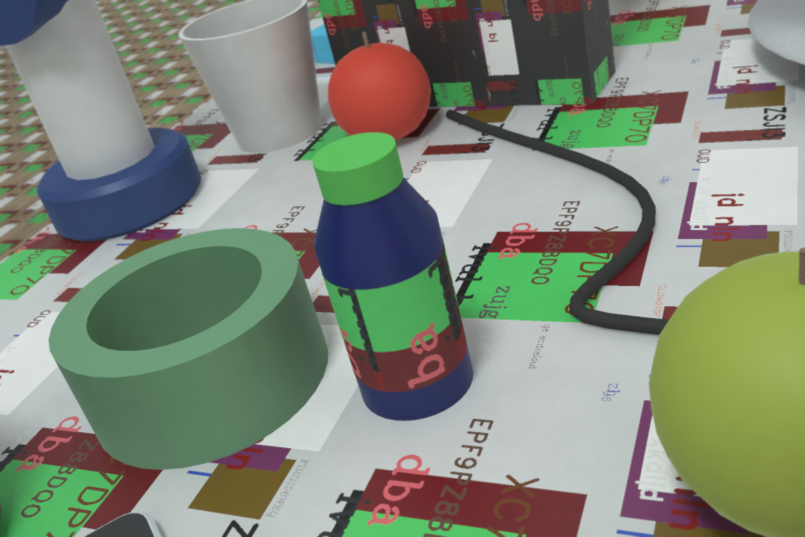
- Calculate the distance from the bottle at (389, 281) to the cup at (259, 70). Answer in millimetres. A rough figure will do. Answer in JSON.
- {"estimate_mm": 312}
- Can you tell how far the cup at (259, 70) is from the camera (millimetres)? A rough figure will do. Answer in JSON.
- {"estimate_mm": 568}
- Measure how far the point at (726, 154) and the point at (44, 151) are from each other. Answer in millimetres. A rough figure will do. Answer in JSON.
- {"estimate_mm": 3288}
